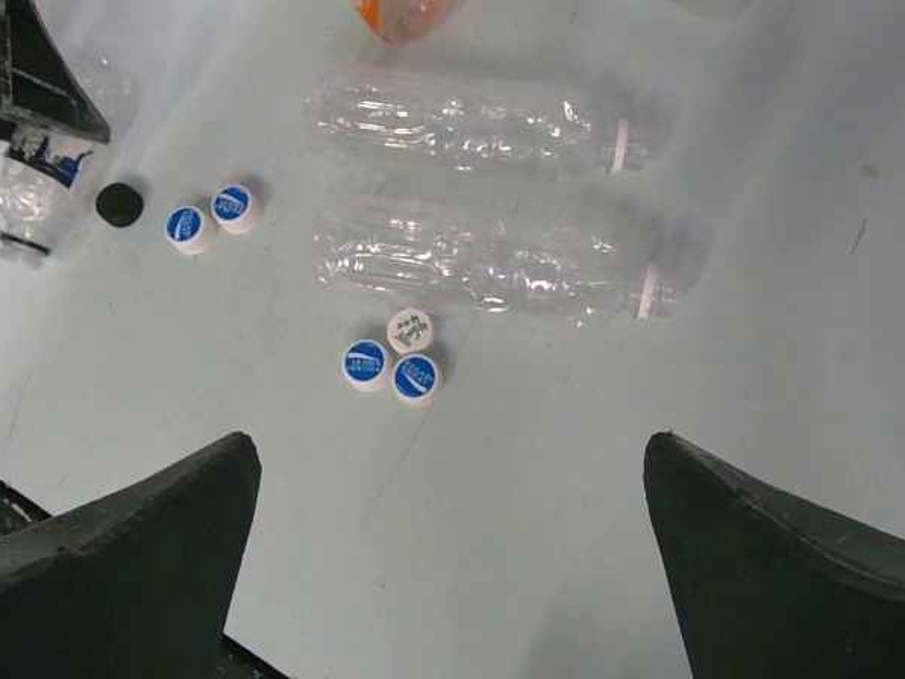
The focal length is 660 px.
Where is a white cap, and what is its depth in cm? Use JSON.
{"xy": [238, 208], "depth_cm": 43.3}
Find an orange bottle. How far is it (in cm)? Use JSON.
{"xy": [407, 29], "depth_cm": 45.0}
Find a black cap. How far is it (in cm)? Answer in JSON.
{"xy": [122, 203], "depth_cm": 45.6}
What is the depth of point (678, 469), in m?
0.12
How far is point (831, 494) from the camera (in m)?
0.36
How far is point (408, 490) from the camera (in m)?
0.39
